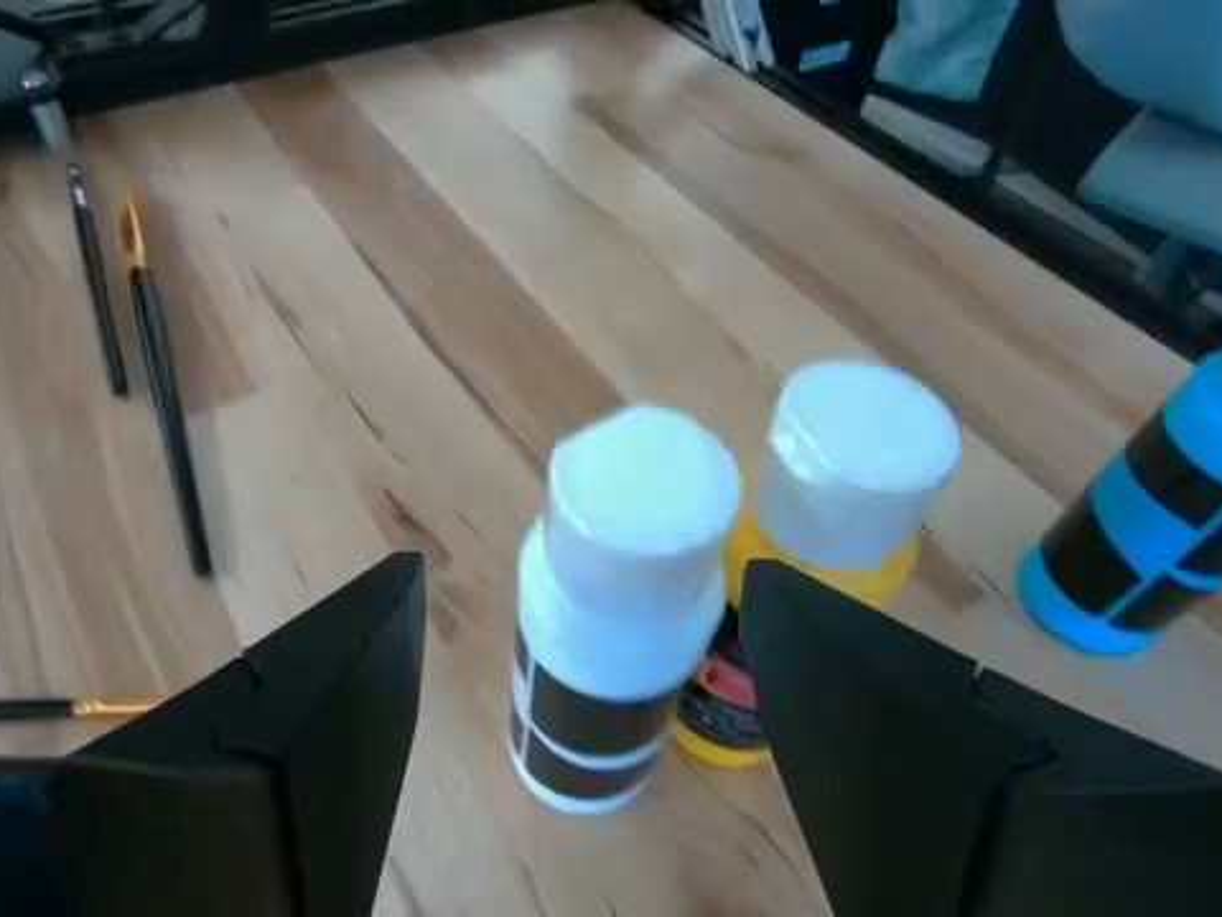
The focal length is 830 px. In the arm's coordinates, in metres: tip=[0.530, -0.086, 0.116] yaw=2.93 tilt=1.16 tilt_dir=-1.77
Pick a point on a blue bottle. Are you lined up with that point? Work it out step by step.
Blue bottle: at (1213, 485)
Spot straight below the gripper: (591, 701)
Gap right in the picture: about 0.128 m
Gap up in the picture: about 0.050 m
Picture right, in the arm's axes = (cos(yaw), sin(yaw)) = (cos(2.93), sin(2.93)) = (-0.978, 0.210)
Picture up, in the arm's axes = (-sin(yaw), cos(yaw)) = (-0.210, -0.978)
Move = gap right * picture right + gap up * picture up = 0.128 * (-0.978, 0.210) + 0.050 * (-0.210, -0.978) = (-0.136, -0.022) m
New position = tip + move = (0.530, -0.086) + (-0.136, -0.022) = (0.394, -0.108) m
Length of the move = sqrt((-0.136)^2 + (-0.022)^2) = 0.138 m
Lined up (within 0.02 m)? 0.138 >= 0.02, so no
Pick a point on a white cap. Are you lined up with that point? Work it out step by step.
White cap: at (861, 457)
Spot straight below the gripper: (591, 701)
Gap right in the picture: about 0.039 m
Gap up in the picture: about 0.020 m
Picture right, in the arm's axes = (cos(yaw), sin(yaw)) = (cos(2.93), sin(2.93)) = (-0.978, 0.210)
Picture up, in the arm's axes = (-sin(yaw), cos(yaw)) = (-0.210, -0.978)
Move = gap right * picture right + gap up * picture up = 0.039 * (-0.978, 0.210) + 0.020 * (-0.210, -0.978) = (-0.042, -0.011) m
New position = tip + move = (0.530, -0.086) + (-0.042, -0.011) = (0.488, -0.097) m
Length of the move = sqrt((-0.042)^2 + (-0.011)^2) = 0.043 m
Lined up (within 0.02 m)? 0.043 >= 0.02, so no
